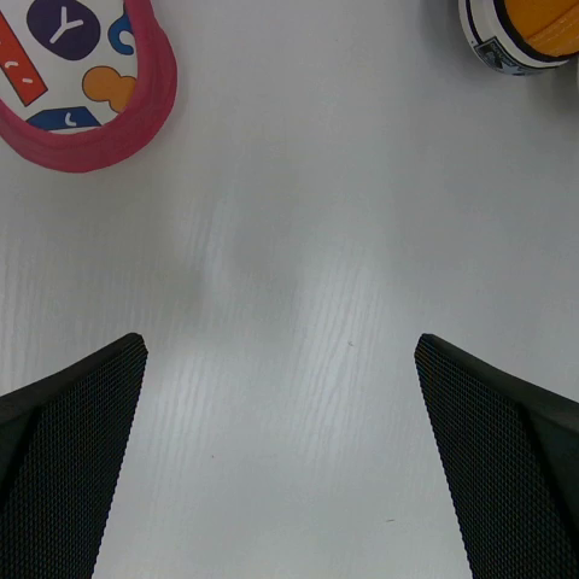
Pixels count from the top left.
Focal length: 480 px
**Sweeping your gaze from the left side of the picture, which of the orange canvas sneaker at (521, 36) or the flip-flop would you notice earlier?**
The flip-flop

**Suppose someone nudged the flip-flop farther from the gripper. In the camera's view, would it shift left or right?**
Left

**If a marble started at the orange canvas sneaker and rolled straight toward the left edge of the photo, would it cross the photo's centre line?**
Yes

